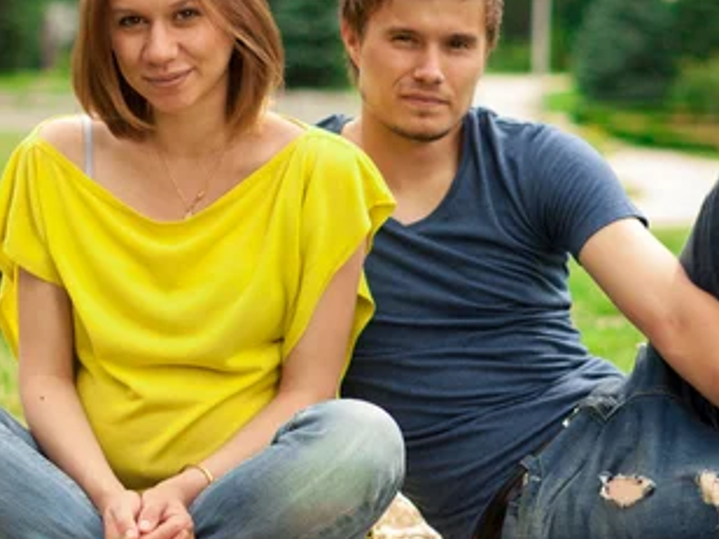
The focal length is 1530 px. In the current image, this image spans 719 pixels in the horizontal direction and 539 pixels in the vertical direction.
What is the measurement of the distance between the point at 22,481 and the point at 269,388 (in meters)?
0.56

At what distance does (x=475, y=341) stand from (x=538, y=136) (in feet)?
1.55

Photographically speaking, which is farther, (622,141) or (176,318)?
(622,141)

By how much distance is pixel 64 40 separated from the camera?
183ft

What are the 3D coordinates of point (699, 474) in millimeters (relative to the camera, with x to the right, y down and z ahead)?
(663, 401, 2964)

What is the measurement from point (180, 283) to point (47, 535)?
59cm

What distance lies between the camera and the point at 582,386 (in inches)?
129

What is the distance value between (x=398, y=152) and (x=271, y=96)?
308 mm

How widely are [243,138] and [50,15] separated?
5350 centimetres

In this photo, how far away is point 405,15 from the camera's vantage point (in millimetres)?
3304

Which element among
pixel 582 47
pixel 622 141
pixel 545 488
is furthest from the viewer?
pixel 582 47

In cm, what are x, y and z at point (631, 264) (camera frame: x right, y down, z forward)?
(55, -1, 310)

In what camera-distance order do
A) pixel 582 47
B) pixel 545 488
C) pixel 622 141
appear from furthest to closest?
1. pixel 582 47
2. pixel 622 141
3. pixel 545 488

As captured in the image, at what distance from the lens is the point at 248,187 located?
3.28m

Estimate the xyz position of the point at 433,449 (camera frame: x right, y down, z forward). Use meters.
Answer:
(0.16, 0.39, 3.30)

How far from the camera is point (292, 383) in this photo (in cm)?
324

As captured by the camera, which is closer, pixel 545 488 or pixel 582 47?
pixel 545 488

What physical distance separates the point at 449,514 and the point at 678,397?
0.58 meters

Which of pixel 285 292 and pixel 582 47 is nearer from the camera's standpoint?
pixel 285 292

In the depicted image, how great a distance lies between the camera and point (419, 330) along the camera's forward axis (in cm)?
332

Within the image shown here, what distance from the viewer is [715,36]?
1559 inches

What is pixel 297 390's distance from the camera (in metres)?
3.23

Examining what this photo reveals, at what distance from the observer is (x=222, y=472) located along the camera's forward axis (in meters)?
3.13
